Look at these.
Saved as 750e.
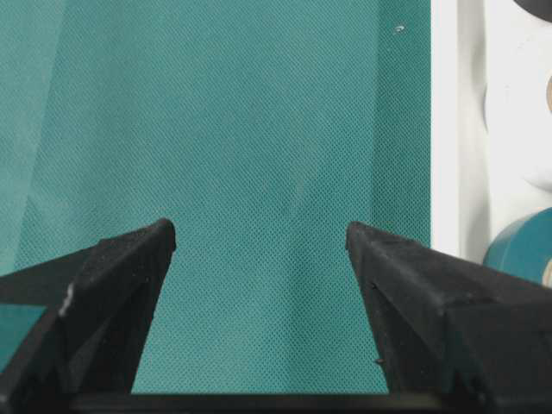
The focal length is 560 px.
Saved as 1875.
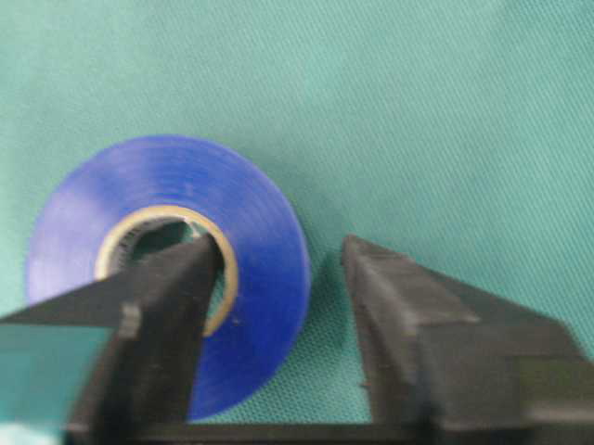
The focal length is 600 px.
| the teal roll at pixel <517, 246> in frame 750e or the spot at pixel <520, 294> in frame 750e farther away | teal roll at pixel <517, 246> in frame 750e |
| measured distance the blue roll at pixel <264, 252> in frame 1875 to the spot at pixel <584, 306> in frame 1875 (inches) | 4 |
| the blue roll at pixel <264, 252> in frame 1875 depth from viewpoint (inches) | 6 |
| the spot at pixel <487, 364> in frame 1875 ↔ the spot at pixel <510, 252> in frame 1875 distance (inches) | 4 |
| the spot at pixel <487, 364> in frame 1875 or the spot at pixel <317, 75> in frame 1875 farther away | spot at pixel <317, 75> in frame 1875 |
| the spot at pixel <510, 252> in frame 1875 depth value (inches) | 7 |
